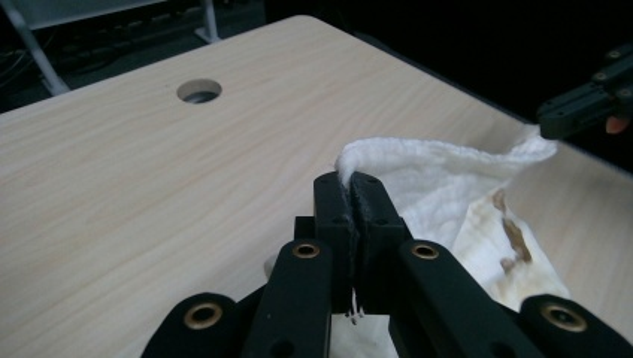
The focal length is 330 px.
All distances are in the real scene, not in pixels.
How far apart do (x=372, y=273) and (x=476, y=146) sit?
1.023 feet

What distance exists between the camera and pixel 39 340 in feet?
0.64

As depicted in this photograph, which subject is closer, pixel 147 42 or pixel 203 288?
pixel 203 288

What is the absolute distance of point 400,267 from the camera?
0.07 meters

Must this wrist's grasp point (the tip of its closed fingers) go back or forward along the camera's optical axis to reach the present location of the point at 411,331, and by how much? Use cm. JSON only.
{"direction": "back", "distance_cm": 4.6}

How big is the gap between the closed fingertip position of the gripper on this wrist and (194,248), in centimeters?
16.9

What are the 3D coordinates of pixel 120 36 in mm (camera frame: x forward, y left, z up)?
(1710, 1046, 760)

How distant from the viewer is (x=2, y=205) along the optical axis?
0.25 m

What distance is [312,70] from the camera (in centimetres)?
41.5

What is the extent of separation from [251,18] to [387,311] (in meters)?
2.20

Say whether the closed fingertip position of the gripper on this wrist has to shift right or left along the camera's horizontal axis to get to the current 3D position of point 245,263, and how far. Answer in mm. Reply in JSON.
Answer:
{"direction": "left", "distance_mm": 62}

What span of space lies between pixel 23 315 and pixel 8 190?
11.7 cm

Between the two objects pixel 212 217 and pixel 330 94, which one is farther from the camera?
pixel 330 94

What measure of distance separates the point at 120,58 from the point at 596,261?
1896 mm

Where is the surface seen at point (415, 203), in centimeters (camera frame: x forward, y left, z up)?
(17.4, -5.3, -1.3)

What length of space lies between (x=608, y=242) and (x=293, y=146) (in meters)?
0.29

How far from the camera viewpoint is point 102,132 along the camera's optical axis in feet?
1.03

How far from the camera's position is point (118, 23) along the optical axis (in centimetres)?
176.4

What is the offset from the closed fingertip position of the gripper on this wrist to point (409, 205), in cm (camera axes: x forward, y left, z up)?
(5.9, -4.0, -0.6)

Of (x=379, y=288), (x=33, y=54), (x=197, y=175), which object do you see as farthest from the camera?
(x=33, y=54)

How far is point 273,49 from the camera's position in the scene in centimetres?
44.2

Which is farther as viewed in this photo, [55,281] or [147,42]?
[147,42]

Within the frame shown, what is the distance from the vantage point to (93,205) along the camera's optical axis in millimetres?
259

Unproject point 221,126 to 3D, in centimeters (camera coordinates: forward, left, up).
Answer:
(33.2, 9.7, 5.5)

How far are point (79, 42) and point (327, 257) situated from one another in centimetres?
210.3

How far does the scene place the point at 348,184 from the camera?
0.12 meters

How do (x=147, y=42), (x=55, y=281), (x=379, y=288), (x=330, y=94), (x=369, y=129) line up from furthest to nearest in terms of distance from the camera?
(x=147, y=42)
(x=330, y=94)
(x=369, y=129)
(x=55, y=281)
(x=379, y=288)
